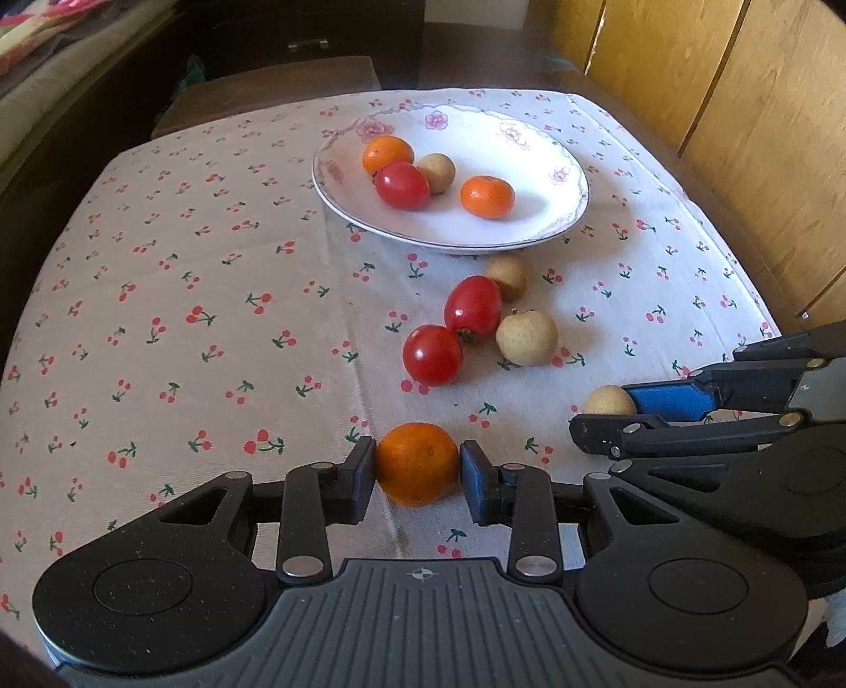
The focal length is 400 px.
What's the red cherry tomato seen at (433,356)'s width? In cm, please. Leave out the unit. 2.8
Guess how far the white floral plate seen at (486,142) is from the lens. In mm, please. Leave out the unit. 292
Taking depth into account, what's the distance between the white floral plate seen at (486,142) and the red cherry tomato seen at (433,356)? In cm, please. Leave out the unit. 21.8
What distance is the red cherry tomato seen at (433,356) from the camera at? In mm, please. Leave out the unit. 178
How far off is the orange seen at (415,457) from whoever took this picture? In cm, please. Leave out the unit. 14.0
